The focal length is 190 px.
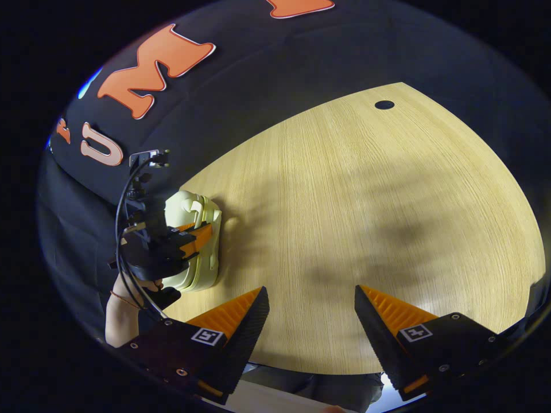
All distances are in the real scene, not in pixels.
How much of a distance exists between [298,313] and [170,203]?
40.9 cm

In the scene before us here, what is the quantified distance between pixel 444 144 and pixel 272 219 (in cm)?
40.8

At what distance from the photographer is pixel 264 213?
1.389 ft

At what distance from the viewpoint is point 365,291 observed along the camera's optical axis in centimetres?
11.5

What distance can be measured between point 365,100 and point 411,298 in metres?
0.543

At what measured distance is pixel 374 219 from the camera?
26.7 cm

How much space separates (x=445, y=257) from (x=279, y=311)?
0.986ft

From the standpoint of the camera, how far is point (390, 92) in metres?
0.358

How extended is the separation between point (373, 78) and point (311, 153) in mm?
354

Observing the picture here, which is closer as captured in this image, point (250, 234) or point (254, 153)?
point (250, 234)

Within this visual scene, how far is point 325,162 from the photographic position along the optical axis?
384 mm

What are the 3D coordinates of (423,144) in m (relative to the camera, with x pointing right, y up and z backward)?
(0.281, 0.144, -0.255)

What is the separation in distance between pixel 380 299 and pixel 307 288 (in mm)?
202

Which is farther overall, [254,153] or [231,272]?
[254,153]

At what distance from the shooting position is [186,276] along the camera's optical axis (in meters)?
0.338

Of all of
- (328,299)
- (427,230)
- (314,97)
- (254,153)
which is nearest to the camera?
(427,230)

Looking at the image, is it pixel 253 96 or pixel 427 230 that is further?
pixel 253 96

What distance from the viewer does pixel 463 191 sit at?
0.590 ft

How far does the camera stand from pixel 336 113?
0.436 m

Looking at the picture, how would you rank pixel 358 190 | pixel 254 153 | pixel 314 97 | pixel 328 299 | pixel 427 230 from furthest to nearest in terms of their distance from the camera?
pixel 254 153 → pixel 314 97 → pixel 358 190 → pixel 328 299 → pixel 427 230

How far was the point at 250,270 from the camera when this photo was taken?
0.377 meters

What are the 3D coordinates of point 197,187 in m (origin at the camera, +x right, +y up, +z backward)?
(-0.332, 0.091, -0.727)

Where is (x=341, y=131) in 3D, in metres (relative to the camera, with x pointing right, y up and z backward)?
(0.153, 0.209, -0.394)
